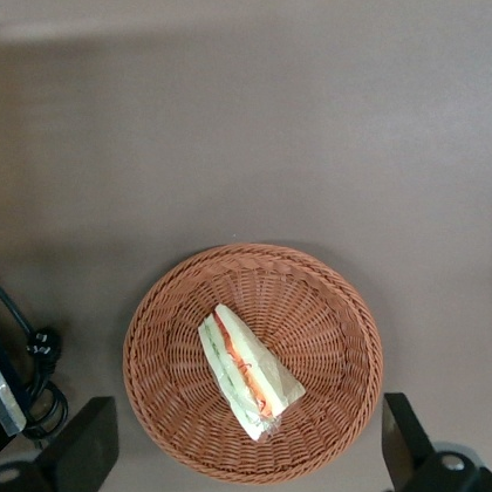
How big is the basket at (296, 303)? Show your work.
Physical size: about 28.9 cm
Edge pixels: (123, 363), (381, 363)
Apparent size = 381 - 123 = 258 px
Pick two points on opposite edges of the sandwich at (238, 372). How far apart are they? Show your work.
Physical size: about 6.7 cm
Edge pixels: (221, 389), (266, 348)
Apparent size = sqrt((266 - 221)^2 + (389 - 348)^2) = 61 px
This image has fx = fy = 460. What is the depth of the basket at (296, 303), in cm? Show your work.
Depth = focal length * physical size / apparent size = 460 * 28.9 / 258 = 51.5 cm
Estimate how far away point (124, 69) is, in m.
0.50
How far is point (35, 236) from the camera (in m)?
0.53
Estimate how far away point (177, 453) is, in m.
0.53
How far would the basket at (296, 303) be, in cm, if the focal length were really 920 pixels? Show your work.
Depth = focal length * physical size / apparent size = 920 * 28.9 / 258 = 103.1 cm
